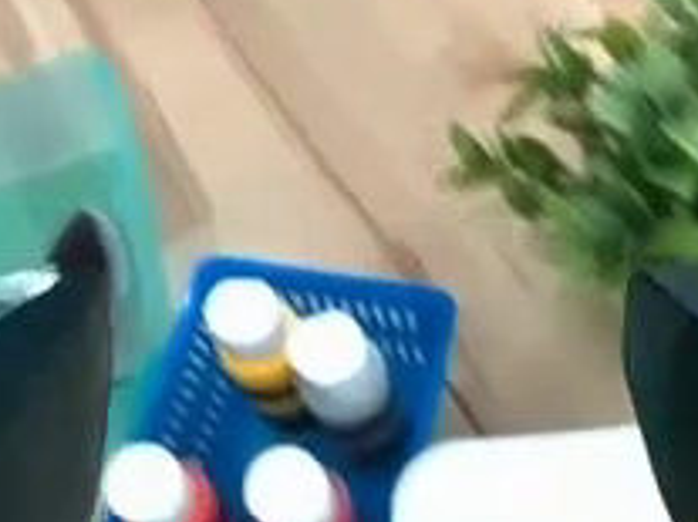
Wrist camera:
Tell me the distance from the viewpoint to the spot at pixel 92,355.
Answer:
9.5 centimeters
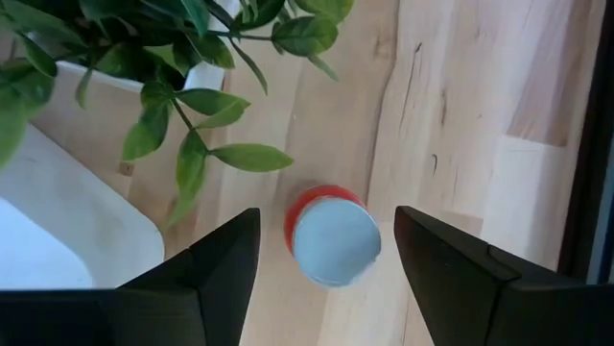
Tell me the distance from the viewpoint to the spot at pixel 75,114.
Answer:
18.9 centimeters
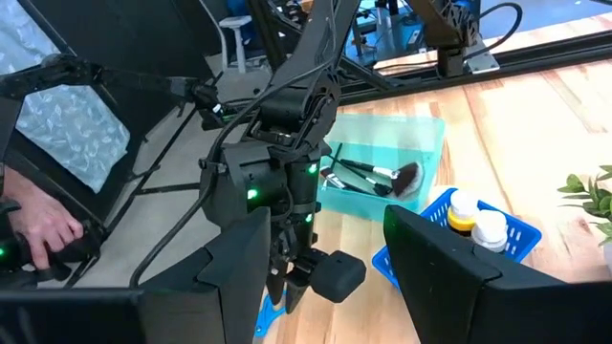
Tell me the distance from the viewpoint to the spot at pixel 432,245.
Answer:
8.0 centimeters
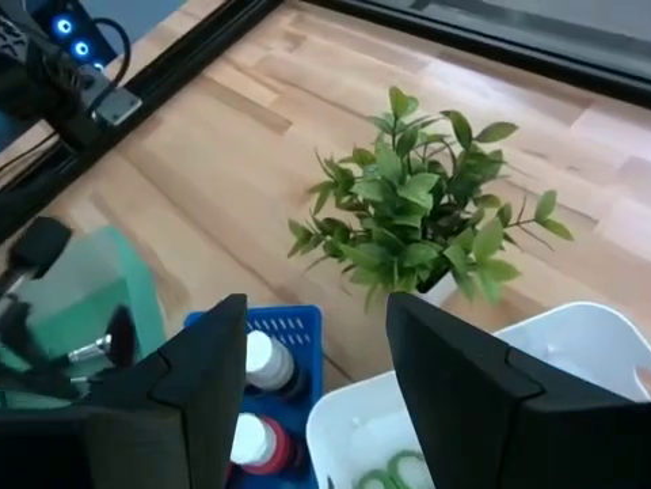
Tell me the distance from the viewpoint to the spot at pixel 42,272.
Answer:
29.8 centimeters
